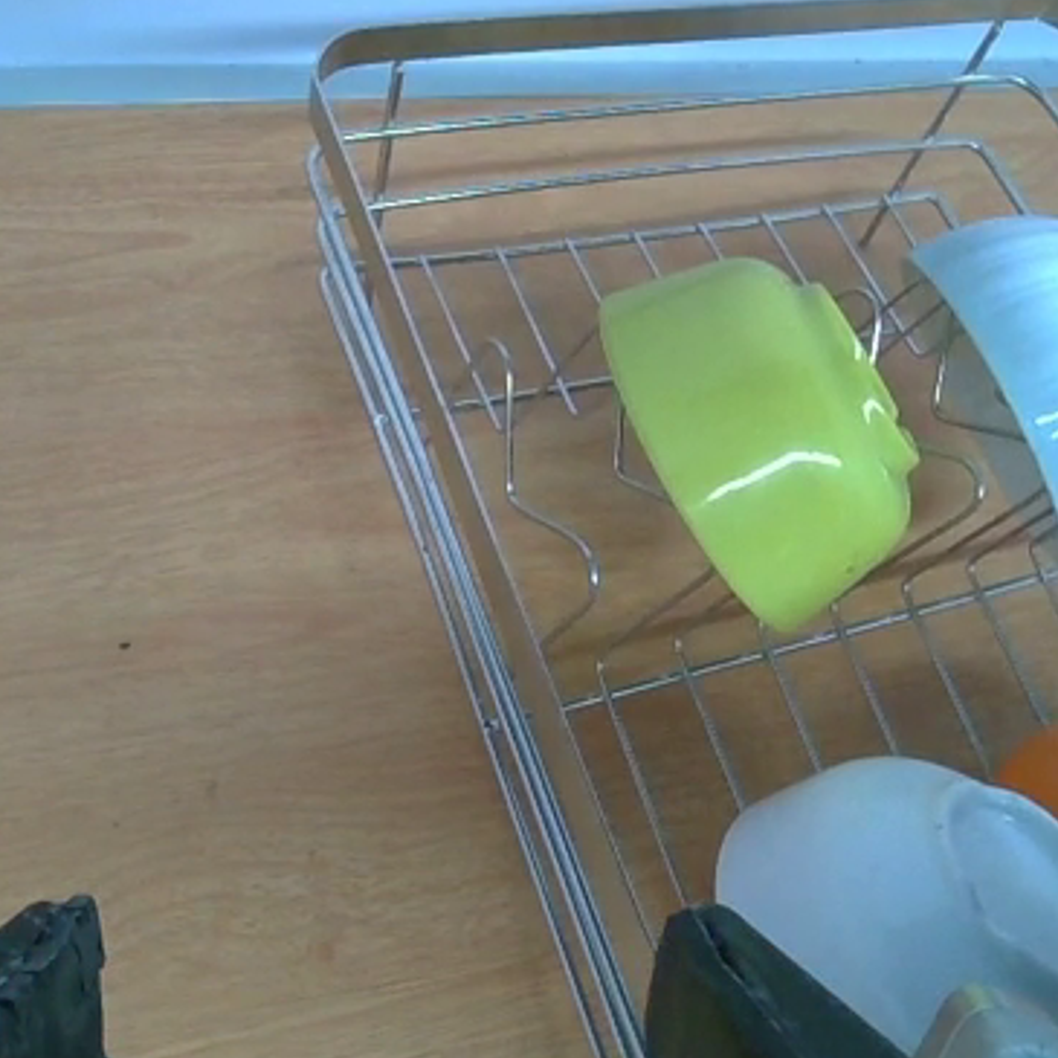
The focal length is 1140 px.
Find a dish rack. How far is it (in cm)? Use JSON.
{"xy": [642, 711], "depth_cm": 37.7}
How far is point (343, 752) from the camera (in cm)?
35.1
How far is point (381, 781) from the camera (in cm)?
34.9
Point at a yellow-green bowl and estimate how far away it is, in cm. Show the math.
Location: (775, 442)
Edges: (688, 272), (853, 585)
Size in the image = √((853 - 688)² + (585 - 272)²) = 354 px
Actual size ≈ 9.9 cm
Distance = focal length · actual size / size in the image = 1140 · 9.9 / 354 = 31.9 cm
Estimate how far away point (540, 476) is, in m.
0.410
